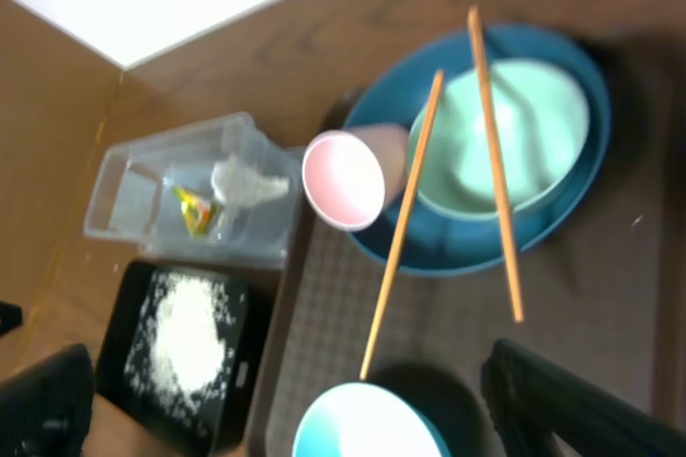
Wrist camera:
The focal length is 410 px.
From the viewpoint of someone looking out from the camera, is the mint green bowl seen at <541, 103> on their left or right? -> Right
Should someone push the wooden chopstick seen at <410, 189> rightward, as the camera sees it, to bring it within the gripper's reach? -> No
